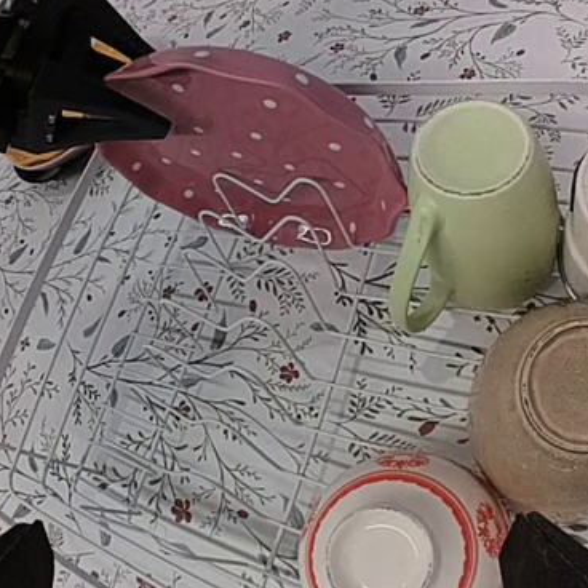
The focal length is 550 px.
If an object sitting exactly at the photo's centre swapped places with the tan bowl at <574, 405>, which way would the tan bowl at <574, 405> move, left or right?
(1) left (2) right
1
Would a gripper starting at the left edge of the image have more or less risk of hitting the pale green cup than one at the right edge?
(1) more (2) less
2
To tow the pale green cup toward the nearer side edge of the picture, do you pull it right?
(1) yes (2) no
1
